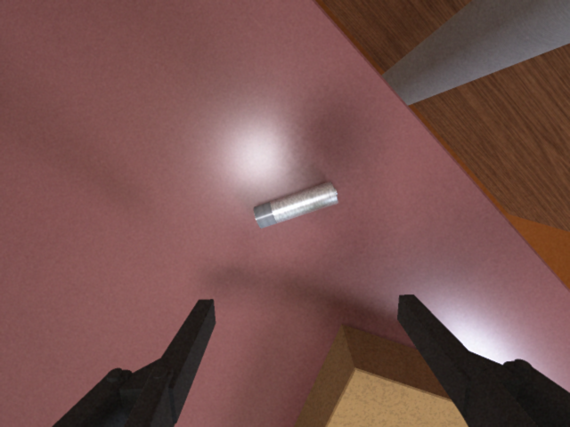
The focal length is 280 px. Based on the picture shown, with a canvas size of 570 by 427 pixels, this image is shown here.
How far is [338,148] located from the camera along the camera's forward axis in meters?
0.172

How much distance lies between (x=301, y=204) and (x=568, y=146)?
1.976ft

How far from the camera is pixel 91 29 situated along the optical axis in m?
0.161

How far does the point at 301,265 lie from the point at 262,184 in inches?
2.37

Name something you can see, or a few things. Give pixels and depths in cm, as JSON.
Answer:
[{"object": "battery", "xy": [296, 205], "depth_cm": 16.6}]

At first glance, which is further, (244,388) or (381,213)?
(244,388)

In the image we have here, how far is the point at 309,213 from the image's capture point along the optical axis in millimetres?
182

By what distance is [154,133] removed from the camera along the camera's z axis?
0.566 feet

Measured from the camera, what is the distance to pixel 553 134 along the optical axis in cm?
50.3

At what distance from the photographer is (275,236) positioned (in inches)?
7.30

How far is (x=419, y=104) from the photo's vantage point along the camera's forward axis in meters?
0.800

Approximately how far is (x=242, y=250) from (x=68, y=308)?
13.3cm

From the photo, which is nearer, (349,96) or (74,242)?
(349,96)

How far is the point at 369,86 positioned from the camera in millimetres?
164

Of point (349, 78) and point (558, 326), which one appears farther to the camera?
point (558, 326)

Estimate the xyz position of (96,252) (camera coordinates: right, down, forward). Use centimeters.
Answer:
(-12.7, 2.6, 19.0)

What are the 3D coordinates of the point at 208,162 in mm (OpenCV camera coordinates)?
(-48, -32, 176)

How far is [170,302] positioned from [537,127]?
672 millimetres
